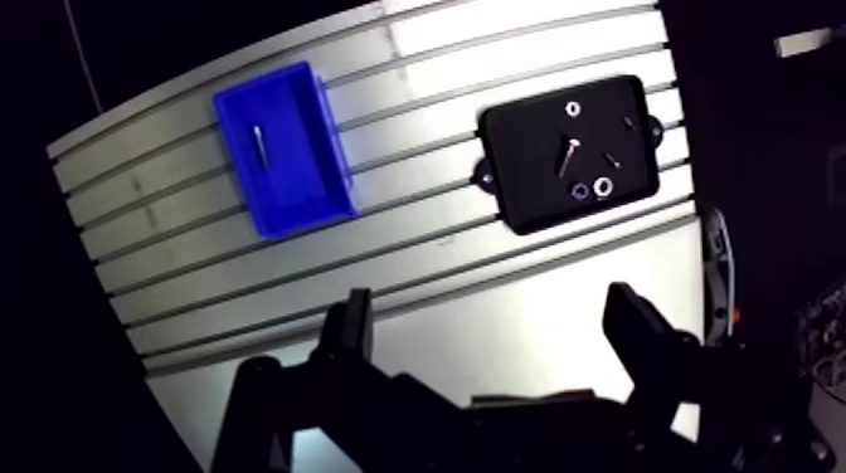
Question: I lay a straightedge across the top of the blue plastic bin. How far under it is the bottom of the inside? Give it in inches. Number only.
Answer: 2.9

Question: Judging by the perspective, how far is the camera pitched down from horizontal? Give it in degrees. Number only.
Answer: 73

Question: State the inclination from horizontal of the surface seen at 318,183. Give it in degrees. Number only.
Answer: 1

